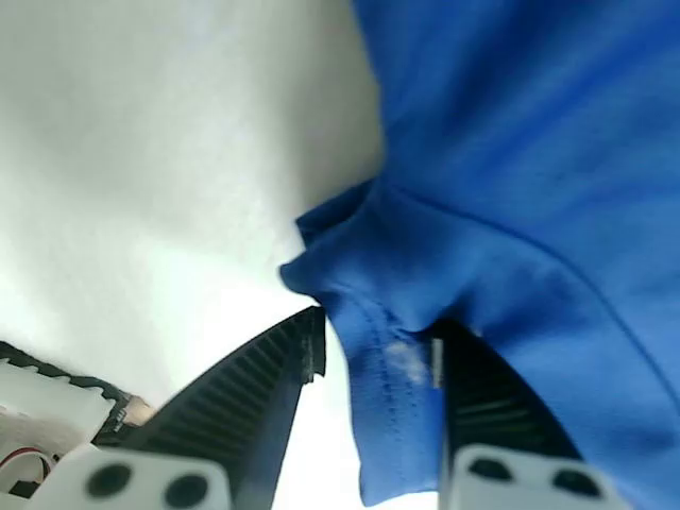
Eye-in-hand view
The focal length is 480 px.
### Estimate how far from the lens the point at x=148, y=182 is.
10.0 cm from the camera.

### From where this photo was taken, how far away is the point at x=183, y=116?
Around 8.6 cm.

### Is the point at x=587, y=481 less than 10 cm from the camera? Write 1 for yes and 0 for no.
1

### The point at x=198, y=92 and the point at x=47, y=306: which is further from the camera?
I think the point at x=47, y=306.

### For the point at x=344, y=106 and the point at x=2, y=96, whose distance to the camera is larger?
I think the point at x=2, y=96.

